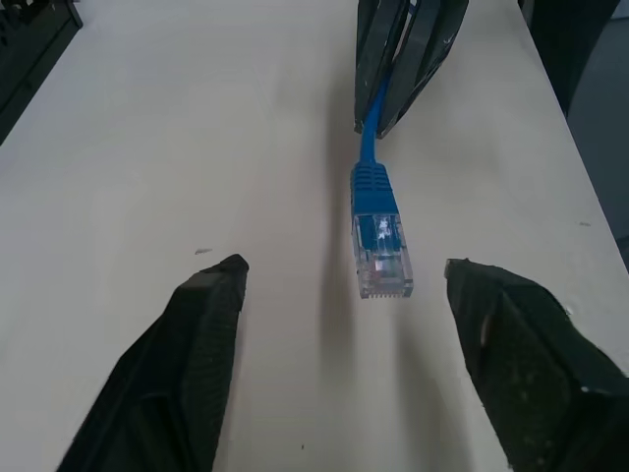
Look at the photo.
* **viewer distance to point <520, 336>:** 6.7cm
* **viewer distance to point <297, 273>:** 14.7cm
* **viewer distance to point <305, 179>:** 17.6cm
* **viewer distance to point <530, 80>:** 21.8cm
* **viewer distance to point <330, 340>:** 13.1cm
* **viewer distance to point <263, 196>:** 17.2cm
